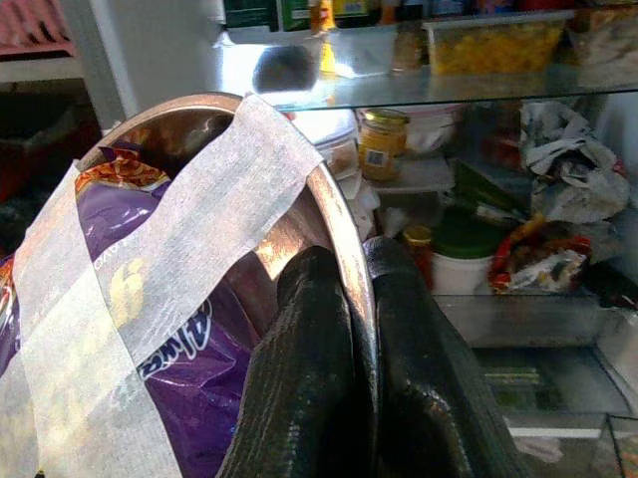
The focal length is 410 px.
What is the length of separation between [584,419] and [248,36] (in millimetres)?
568

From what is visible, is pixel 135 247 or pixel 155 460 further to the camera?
pixel 135 247

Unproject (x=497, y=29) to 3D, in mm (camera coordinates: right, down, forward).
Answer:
(205, -233, 448)

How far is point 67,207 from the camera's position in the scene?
5.42 inches

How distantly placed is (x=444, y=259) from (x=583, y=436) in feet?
0.819

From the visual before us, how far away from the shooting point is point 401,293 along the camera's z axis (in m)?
0.070

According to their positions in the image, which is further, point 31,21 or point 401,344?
point 31,21

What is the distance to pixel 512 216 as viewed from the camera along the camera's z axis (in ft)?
1.653

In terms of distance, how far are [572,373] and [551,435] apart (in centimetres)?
10.6

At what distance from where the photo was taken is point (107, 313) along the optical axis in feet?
0.366

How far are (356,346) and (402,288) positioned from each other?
0.043 ft

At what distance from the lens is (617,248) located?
46.2cm

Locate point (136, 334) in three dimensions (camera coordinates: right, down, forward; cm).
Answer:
(-4.7, 2.6, 10.5)

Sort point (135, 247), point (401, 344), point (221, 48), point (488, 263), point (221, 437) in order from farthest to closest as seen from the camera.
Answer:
point (488, 263), point (221, 48), point (135, 247), point (221, 437), point (401, 344)

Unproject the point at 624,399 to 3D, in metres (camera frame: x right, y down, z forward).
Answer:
(0.376, 0.200, 0.486)

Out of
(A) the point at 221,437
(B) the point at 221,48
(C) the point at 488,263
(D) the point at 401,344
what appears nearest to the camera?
(D) the point at 401,344

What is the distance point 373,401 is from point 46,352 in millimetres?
106

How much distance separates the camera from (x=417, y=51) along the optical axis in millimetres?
525

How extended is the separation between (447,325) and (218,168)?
73 millimetres

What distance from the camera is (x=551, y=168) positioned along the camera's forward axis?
465mm

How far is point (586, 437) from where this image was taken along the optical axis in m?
0.450

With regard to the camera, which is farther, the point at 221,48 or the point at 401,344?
the point at 221,48

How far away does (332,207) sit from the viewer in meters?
0.085
